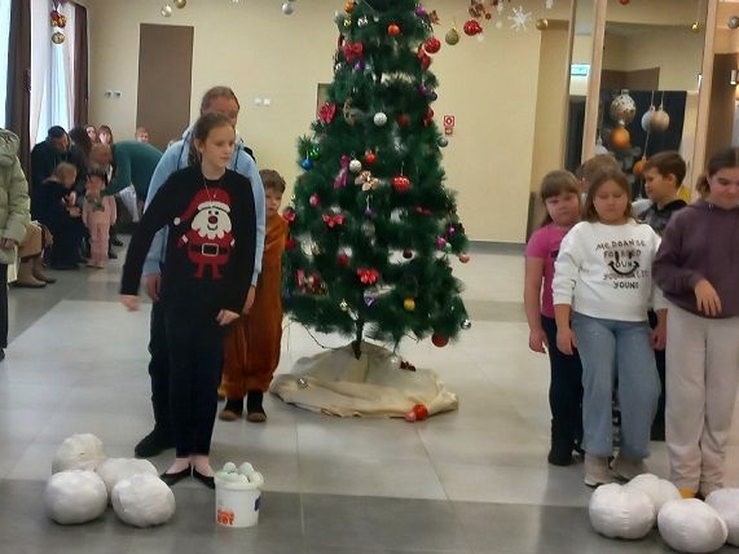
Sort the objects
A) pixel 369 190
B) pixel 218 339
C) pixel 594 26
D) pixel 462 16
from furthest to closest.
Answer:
1. pixel 462 16
2. pixel 594 26
3. pixel 369 190
4. pixel 218 339

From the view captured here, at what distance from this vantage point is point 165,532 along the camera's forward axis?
3751mm

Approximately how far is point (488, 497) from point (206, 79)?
11326mm

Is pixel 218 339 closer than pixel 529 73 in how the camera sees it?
Yes

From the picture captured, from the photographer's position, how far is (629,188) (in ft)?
15.0

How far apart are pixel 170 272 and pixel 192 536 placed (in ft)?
3.27

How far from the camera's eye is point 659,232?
16.4ft

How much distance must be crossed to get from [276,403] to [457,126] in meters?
9.78

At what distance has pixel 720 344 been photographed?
14.0ft

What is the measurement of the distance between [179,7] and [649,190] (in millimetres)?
5720

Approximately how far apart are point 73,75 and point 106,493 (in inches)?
420

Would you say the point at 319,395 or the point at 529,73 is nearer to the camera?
the point at 319,395

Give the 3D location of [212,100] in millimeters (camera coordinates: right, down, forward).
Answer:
(-670, -754, 4636)

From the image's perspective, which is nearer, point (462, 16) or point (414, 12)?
point (414, 12)

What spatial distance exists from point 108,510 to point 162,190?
119 cm

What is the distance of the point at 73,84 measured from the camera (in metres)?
13.6

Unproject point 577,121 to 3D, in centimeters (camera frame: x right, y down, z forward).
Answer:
(178, -135, 961)

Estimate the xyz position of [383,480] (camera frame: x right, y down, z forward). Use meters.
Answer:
(0.05, 0.84, 4.56)

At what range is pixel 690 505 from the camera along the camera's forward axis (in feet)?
13.0

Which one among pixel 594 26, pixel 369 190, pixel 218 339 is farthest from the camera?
pixel 594 26

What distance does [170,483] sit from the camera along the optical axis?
4.22 metres

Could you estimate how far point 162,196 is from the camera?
13.5 feet

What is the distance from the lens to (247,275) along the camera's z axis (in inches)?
164
